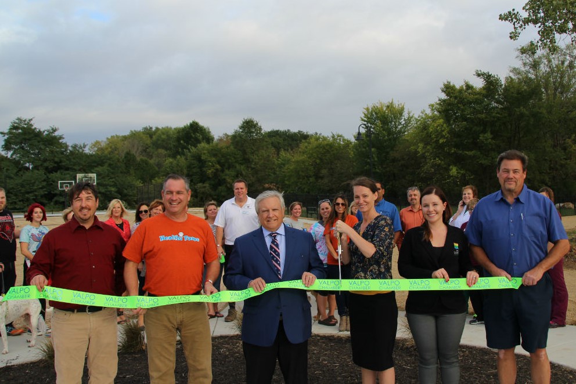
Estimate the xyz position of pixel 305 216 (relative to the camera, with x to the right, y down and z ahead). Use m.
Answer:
(1.24, 1.69, 32.31)

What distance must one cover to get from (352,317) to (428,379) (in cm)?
76

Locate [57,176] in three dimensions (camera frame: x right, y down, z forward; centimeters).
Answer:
(-2314, -161, 4644)

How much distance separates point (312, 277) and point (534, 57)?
42418 millimetres

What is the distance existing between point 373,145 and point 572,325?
39.2 meters

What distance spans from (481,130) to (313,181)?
19.9 metres

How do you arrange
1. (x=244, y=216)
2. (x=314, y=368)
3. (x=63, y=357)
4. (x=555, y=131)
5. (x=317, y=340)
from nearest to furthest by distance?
(x=63, y=357), (x=314, y=368), (x=317, y=340), (x=244, y=216), (x=555, y=131)

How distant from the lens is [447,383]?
3.66 meters

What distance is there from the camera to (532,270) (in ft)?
11.7

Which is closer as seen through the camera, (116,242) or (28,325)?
(116,242)

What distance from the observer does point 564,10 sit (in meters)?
13.7

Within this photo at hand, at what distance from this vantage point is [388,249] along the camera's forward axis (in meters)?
3.75

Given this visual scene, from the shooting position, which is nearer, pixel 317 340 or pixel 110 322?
pixel 110 322

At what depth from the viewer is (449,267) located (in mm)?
3705

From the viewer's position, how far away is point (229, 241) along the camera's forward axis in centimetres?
723

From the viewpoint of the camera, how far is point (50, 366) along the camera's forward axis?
17.2ft

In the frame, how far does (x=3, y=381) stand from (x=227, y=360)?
2.34 meters

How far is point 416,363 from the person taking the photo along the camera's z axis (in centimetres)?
496

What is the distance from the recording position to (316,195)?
36219 mm

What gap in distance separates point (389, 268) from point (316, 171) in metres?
43.6

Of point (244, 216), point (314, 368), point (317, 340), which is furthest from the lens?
point (244, 216)

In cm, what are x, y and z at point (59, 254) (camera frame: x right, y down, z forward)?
(-181, 50, 365)

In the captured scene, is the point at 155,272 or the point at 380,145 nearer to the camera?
the point at 155,272
